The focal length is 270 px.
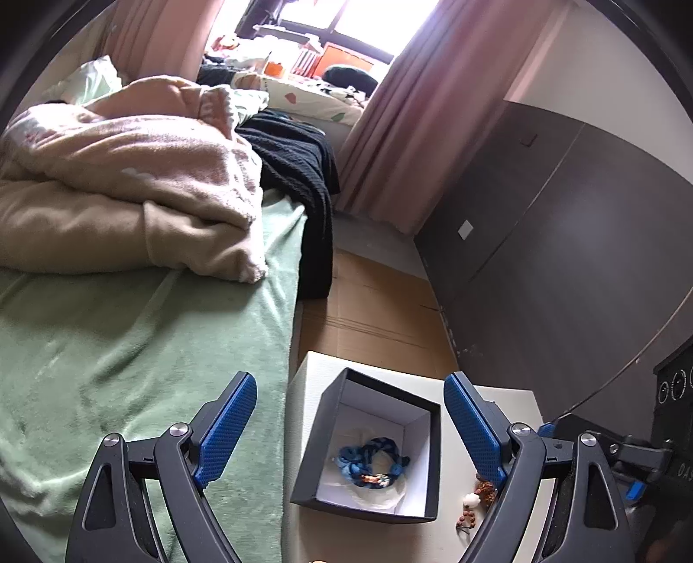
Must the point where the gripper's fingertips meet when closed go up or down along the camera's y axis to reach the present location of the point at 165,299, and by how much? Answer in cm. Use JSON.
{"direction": "up", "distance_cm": 3.6}

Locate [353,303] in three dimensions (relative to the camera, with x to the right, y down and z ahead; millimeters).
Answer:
(19, 12, 1076)

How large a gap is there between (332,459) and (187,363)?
157 millimetres

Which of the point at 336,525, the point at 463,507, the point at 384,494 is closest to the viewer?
the point at 336,525

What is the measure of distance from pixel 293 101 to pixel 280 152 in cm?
100.6

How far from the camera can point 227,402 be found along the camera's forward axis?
0.283ft

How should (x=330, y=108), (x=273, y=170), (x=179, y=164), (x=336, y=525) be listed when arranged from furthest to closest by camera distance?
(x=330, y=108) > (x=273, y=170) > (x=179, y=164) > (x=336, y=525)

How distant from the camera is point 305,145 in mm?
791

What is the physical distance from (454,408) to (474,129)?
1.594 m

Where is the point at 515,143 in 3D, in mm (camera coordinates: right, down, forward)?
(842, -793, 973)

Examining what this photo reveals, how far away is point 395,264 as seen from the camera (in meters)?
1.435

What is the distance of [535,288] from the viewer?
801 millimetres

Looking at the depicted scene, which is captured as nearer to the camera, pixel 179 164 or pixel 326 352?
pixel 179 164

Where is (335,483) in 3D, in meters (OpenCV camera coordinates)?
(-0.011, 0.153, 0.186)

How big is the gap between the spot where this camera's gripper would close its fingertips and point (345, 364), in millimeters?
168

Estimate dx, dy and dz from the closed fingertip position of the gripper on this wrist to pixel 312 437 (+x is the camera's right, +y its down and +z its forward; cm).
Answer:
(-2.9, 7.7, 6.6)

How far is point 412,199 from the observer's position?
148.4cm

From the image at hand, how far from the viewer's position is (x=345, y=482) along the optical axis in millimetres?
188

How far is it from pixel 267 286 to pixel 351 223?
1312 mm

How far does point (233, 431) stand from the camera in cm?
8.4

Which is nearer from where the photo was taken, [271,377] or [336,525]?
[336,525]

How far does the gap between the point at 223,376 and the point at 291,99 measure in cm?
150.5

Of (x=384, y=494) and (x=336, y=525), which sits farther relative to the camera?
(x=384, y=494)

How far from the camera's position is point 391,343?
1.006 metres

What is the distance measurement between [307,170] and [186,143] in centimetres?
33.7

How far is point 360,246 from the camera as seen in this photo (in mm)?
1413

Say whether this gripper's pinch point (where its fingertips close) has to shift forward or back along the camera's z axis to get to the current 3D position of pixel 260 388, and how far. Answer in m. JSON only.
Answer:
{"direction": "forward", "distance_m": 0.101}
